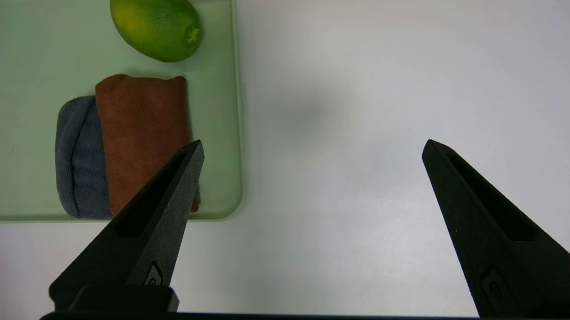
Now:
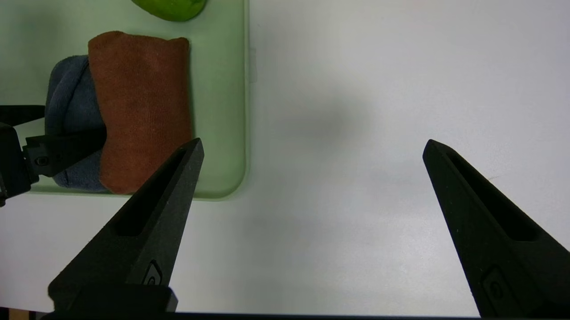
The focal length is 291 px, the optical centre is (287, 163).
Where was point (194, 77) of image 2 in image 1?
[191, 110]
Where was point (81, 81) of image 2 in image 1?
[88, 120]
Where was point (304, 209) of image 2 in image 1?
[297, 224]
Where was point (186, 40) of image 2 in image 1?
[183, 78]
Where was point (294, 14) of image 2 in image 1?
[279, 51]
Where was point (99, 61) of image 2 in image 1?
[106, 103]
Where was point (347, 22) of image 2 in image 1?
[326, 58]
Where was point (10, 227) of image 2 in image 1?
[20, 256]
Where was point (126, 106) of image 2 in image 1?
[134, 143]
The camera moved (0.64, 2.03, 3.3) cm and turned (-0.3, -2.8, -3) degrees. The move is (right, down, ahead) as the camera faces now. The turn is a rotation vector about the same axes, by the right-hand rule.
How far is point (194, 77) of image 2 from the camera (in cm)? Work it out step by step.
Same point in image 1: (191, 110)
Lens distortion: small
Corrected for the turn = (191, 110) rotated by (0.3, 2.8, 3) degrees = (209, 105)
Shift in y = 105 − 77 = 28 px
Pixels from centre = 105 − 163 = -58 px
Depth = (focal length × move down − pixels from centre × move ahead) / shift = (291 × 2.03 − (-58) × 3.3) / 28 = (590.73 − (-191.4)) / 28 = 782.13 / 28 = 27.9 cm
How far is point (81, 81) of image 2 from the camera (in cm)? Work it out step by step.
Same point in image 1: (88, 120)
Lens distortion: small
Corrected for the turn = (88, 120) rotated by (0.3, 2.8, 3) degrees = (110, 110)
Shift in x = 110 − 81 = 29 px
Pixels from centre = 110 − 287 = -177 px
Depth = (focal length × move right − pixels from centre × move ahead) / shift = (291 × 0.64 − (-177) × 3.3) / 29 = (186.24 − (-584.1)) / 29 = 770.34 / 29 = 26.6 cm
